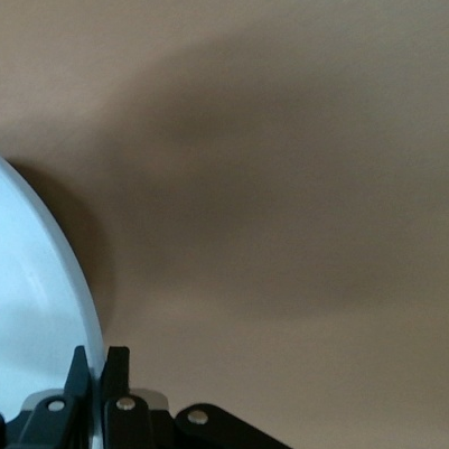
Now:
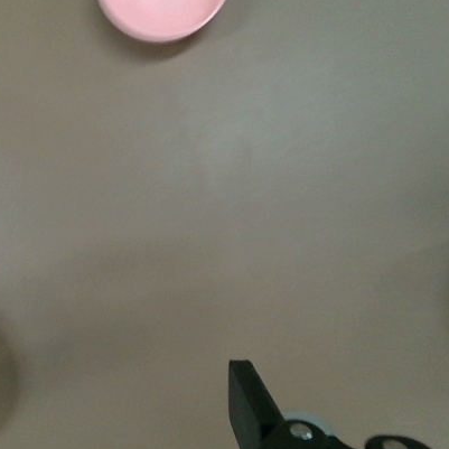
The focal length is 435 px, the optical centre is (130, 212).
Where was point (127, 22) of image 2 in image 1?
out of view
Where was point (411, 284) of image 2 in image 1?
out of view
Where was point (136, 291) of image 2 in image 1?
[348, 172]
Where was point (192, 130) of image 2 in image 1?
out of view
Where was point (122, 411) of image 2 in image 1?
[300, 352]
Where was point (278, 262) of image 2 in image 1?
out of view
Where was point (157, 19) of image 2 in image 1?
out of view
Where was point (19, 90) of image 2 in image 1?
out of view
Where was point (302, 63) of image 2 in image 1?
out of view
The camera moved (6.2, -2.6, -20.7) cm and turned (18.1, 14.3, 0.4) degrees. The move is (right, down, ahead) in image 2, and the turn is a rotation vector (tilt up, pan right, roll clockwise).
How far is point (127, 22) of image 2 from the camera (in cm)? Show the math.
In image 1: out of view, so can't triangulate
Depth ≈ 45.6 cm
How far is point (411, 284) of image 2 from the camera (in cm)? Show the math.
In image 1: out of view, so can't triangulate
Depth ≈ 47.2 cm
